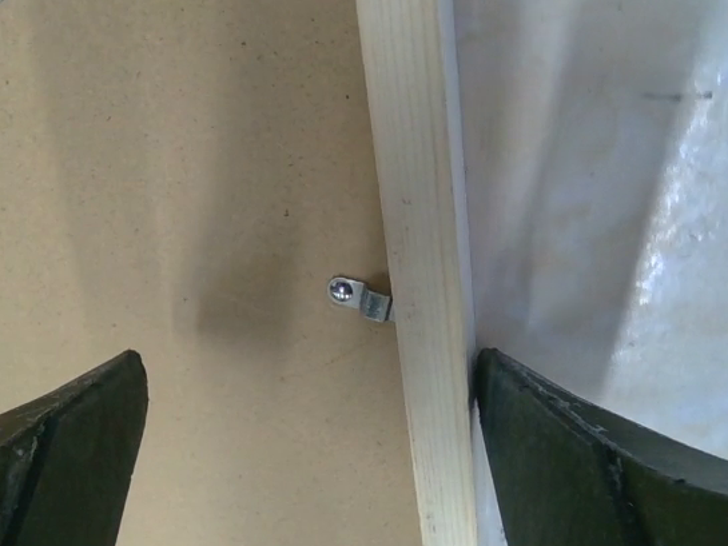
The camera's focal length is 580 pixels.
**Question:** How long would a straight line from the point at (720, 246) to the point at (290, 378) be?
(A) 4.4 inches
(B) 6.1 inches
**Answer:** (A) 4.4 inches

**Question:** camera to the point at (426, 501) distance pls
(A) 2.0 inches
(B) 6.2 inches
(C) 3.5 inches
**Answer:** (B) 6.2 inches

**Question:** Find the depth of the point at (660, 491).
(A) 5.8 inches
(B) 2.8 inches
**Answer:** (B) 2.8 inches

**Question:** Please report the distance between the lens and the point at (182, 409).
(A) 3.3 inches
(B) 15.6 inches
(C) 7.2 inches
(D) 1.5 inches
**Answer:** (C) 7.2 inches

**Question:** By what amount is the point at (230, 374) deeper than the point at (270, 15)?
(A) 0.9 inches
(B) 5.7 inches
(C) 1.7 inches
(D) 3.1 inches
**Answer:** (C) 1.7 inches

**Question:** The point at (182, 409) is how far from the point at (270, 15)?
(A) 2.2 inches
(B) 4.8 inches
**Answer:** (B) 4.8 inches

